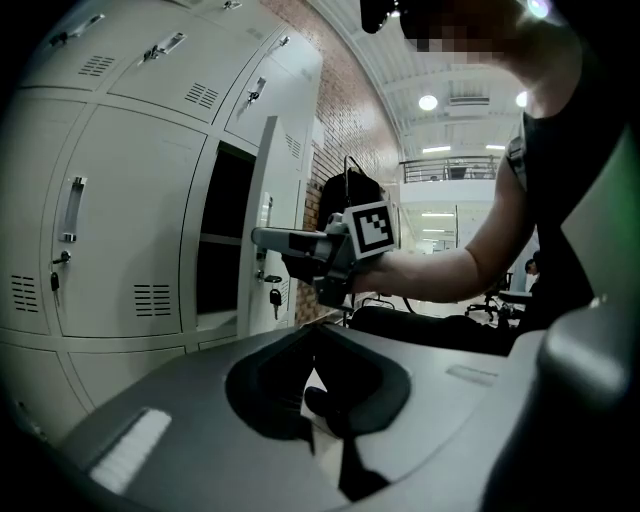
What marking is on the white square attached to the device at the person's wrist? A black and white blocky marker pattern
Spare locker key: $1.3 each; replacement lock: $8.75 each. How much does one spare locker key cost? One spare locker key costs $1.3.
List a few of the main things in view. Lockers, keys, a gripper, a person, ceiling lights
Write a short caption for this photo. A person uses a hand-held gripper at the open door of a metal locker.
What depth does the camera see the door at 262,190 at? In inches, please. 7.9 in
